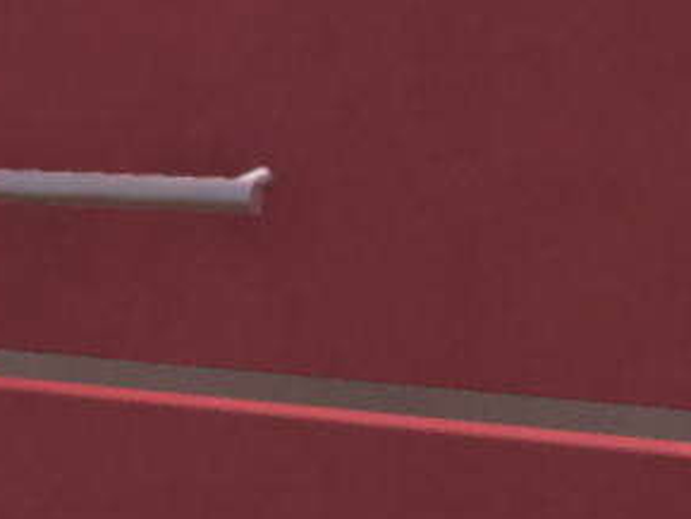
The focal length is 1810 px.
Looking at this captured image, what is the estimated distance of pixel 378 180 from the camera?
23.13 inches

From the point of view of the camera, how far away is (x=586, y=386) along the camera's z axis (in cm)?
58.0

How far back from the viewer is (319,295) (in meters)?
0.603

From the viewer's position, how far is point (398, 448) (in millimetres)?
606

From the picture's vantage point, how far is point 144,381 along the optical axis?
0.860m
